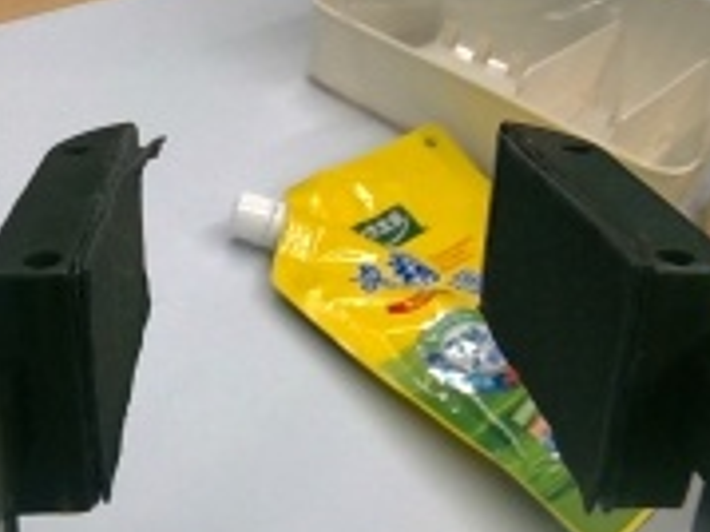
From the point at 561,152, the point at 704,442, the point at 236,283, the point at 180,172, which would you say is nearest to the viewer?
the point at 704,442

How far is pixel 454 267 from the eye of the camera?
387 mm

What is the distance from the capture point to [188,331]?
32.5cm

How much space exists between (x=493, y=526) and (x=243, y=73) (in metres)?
0.304

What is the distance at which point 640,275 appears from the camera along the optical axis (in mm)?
82

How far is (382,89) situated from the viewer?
18.57 inches

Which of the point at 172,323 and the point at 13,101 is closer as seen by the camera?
the point at 172,323

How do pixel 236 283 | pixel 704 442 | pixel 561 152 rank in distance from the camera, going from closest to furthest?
pixel 704 442 → pixel 561 152 → pixel 236 283

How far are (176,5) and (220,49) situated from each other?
0.060 metres

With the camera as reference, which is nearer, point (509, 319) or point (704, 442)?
point (704, 442)

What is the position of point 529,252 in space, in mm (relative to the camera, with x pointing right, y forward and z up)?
(20, 103, 2)

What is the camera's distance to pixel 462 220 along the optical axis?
41.4cm

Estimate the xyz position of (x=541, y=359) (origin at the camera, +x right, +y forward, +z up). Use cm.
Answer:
(2.1, 10.1, -1.0)

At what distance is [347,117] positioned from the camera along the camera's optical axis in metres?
0.486

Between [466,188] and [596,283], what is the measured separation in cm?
34.6

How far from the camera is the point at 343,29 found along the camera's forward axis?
466 mm

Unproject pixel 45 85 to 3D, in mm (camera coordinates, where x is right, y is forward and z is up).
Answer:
(-163, 434, 95)

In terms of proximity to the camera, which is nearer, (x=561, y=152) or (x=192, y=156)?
(x=561, y=152)

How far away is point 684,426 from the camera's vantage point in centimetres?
8.7

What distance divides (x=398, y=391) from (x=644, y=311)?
9.20 inches

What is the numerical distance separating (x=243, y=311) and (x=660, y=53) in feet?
1.015

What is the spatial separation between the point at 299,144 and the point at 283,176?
3.3 cm

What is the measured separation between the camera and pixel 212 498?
0.271 m
